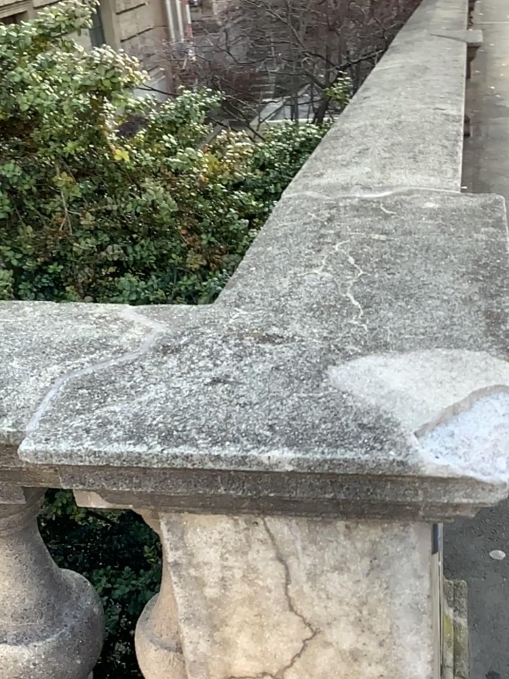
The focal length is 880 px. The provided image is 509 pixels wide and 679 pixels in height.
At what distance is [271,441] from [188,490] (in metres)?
0.14

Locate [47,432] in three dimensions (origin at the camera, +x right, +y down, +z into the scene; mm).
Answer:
(-226, 102, 971)

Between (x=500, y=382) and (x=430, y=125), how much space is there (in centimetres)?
138

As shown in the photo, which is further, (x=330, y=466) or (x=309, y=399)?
(x=309, y=399)

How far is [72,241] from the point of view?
278 centimetres

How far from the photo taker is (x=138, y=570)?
222 cm

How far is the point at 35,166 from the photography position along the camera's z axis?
9.11ft

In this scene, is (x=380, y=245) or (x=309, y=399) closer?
(x=309, y=399)

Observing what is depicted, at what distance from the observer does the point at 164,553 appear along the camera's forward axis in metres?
1.15

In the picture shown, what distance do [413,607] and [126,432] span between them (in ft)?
1.43

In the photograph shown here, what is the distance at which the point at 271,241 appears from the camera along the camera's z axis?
4.75 ft

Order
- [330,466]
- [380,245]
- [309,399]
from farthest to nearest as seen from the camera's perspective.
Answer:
[380,245]
[309,399]
[330,466]

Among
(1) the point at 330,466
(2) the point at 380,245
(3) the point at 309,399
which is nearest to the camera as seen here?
(1) the point at 330,466

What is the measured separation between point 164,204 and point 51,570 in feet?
5.15

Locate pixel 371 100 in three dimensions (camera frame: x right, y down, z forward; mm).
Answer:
(349, -709, 2638)

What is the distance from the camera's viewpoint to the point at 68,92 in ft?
8.24

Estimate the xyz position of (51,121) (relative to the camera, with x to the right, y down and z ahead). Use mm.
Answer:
(-572, -616, 2565)

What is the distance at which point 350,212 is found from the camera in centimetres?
153

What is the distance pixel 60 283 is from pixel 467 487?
2.10m

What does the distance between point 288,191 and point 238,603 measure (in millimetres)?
853

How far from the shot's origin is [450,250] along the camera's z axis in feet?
4.40

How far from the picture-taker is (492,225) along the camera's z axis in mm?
1419
